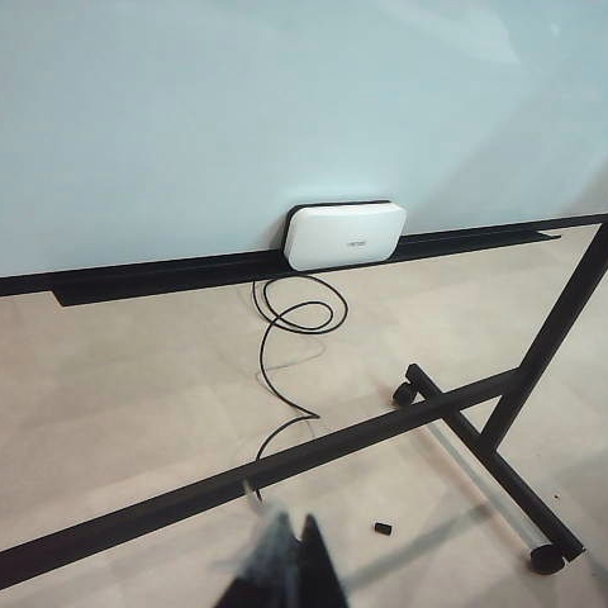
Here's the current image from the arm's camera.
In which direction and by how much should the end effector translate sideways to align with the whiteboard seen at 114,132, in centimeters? Approximately 16 cm left.
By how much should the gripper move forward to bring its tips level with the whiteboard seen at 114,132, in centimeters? The whiteboard seen at 114,132: 34 cm.
